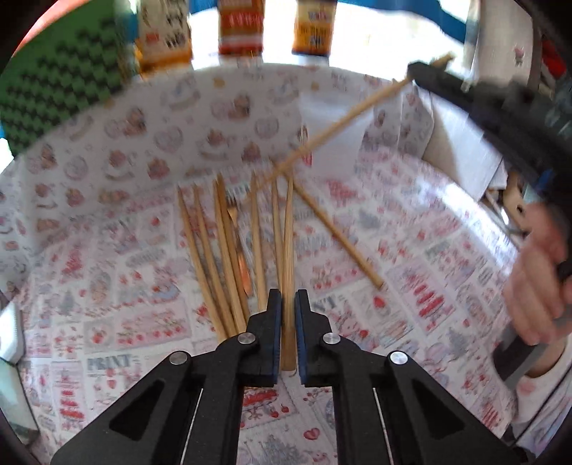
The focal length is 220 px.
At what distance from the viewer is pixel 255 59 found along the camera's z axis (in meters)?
0.205

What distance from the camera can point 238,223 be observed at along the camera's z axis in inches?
8.69

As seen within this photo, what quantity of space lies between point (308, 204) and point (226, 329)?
16.0cm

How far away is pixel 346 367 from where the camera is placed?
61 mm

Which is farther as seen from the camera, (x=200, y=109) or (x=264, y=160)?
(x=264, y=160)

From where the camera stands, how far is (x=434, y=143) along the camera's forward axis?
1.181 feet

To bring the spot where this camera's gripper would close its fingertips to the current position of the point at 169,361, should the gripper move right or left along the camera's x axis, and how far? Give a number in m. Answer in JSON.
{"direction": "left", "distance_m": 0.038}

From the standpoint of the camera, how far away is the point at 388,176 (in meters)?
0.303

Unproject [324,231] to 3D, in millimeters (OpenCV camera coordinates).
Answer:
(40, -8, 220)

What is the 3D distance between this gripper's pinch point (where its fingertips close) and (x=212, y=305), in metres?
0.064

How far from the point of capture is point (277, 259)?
0.189 metres

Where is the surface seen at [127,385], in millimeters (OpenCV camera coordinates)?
(-119, 111, 106)

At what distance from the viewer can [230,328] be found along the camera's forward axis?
0.479 ft

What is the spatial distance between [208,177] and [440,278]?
30.5 cm

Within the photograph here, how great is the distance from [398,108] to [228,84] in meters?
0.304

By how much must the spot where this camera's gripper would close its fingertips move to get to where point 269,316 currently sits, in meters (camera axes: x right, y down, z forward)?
(-0.007, 0.000, -0.035)

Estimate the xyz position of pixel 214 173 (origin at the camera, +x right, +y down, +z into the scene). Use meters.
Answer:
(-0.096, -0.090, 0.280)

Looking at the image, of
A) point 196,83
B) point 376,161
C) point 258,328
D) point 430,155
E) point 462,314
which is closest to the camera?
point 258,328

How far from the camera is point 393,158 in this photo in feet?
1.084

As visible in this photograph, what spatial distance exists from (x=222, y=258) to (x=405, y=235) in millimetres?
195

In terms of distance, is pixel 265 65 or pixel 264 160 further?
pixel 264 160

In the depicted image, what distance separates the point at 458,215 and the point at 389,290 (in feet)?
0.695

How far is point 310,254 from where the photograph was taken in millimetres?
200

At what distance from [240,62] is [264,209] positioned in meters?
0.181

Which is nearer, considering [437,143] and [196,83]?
[196,83]

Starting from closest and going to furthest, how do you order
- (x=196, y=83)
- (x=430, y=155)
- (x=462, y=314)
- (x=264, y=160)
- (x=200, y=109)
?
(x=462, y=314) < (x=196, y=83) < (x=200, y=109) < (x=264, y=160) < (x=430, y=155)

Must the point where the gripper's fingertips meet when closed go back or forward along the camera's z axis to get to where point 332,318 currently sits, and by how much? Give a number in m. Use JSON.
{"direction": "forward", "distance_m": 0.029}
